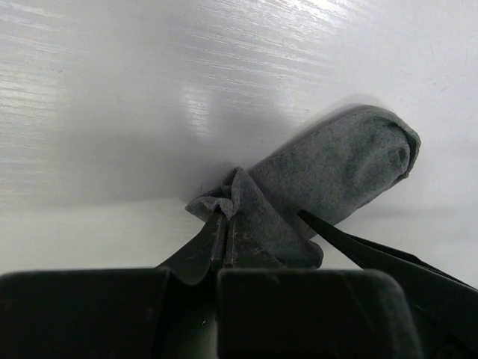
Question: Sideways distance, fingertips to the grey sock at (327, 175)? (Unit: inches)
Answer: Something like 2.3 in right.

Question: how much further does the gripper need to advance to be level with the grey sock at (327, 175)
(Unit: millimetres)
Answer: Still 34 mm.

